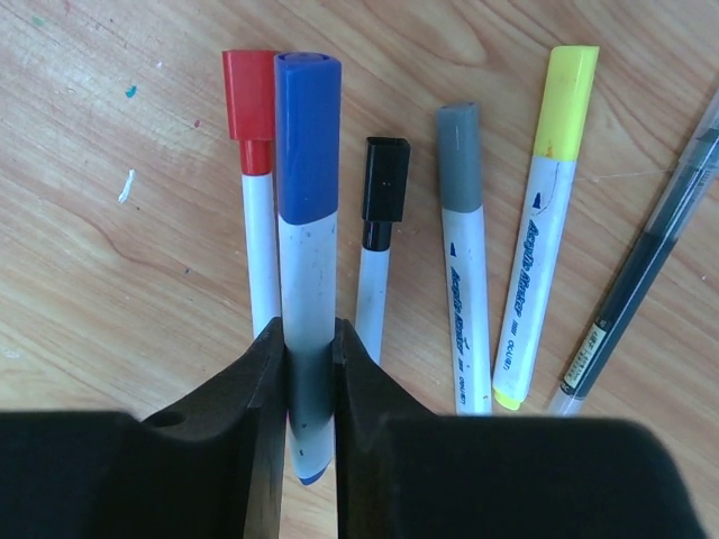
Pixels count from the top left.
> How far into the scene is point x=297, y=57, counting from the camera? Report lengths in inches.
~3.3 inches.
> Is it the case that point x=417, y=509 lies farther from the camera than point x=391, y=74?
No.
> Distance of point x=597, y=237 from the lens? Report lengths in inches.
~6.4 inches.
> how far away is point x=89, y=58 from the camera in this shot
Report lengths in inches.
~5.2 inches.
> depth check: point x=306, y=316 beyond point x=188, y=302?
No.
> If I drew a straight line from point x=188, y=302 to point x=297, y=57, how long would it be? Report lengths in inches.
~4.2 inches.
